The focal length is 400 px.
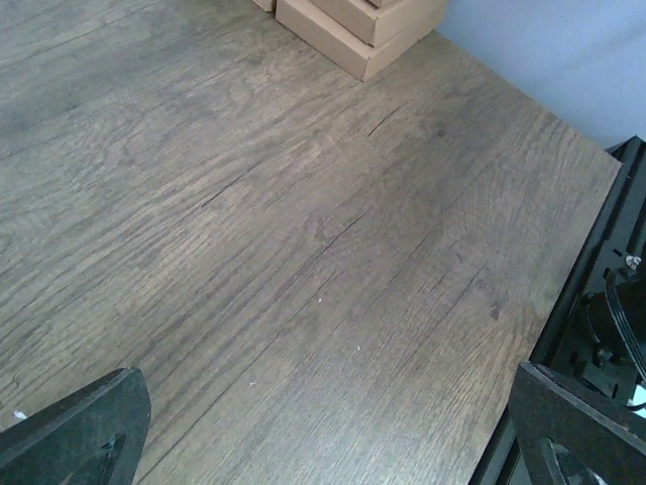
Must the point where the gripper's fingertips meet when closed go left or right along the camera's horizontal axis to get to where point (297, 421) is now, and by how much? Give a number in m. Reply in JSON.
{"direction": "left", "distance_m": 0.022}

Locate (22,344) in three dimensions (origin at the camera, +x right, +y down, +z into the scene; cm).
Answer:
(-20.5, 6.6, 26.4)

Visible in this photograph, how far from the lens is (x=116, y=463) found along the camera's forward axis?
0.268 feet

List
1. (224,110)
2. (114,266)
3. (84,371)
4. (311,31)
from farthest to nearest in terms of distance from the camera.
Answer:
(311,31)
(224,110)
(114,266)
(84,371)

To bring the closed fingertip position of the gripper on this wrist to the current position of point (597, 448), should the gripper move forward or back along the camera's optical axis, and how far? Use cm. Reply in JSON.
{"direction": "back", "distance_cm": 2.9}

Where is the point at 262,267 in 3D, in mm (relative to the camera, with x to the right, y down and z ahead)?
(-53, 18, 327)

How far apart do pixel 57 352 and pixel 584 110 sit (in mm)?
664

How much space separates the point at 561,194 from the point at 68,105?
0.518 metres

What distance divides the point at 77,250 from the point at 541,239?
0.430 metres

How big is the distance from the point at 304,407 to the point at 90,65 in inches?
14.88

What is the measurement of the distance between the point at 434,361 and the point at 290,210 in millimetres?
178

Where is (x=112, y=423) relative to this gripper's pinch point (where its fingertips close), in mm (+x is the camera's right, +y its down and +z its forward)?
(-45, 2, -15)

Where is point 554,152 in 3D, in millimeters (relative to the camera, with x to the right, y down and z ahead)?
(279, -115, 480)

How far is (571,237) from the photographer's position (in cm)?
42.1

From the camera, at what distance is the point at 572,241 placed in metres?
0.419

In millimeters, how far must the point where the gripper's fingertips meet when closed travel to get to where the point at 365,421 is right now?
218

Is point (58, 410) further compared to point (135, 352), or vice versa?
point (135, 352)

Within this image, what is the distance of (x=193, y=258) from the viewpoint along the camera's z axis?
31.8 centimetres

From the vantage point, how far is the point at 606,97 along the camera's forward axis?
20.43 inches

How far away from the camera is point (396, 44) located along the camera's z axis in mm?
467

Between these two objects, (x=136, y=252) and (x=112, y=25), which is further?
(x=112, y=25)

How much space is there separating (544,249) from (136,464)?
0.417m

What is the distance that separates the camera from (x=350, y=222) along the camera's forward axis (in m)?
0.366

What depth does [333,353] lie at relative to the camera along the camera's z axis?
1.010 feet

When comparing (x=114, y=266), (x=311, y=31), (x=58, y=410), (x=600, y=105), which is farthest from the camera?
(x=600, y=105)

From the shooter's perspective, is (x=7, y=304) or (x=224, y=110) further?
(x=224, y=110)

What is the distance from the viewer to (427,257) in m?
0.368
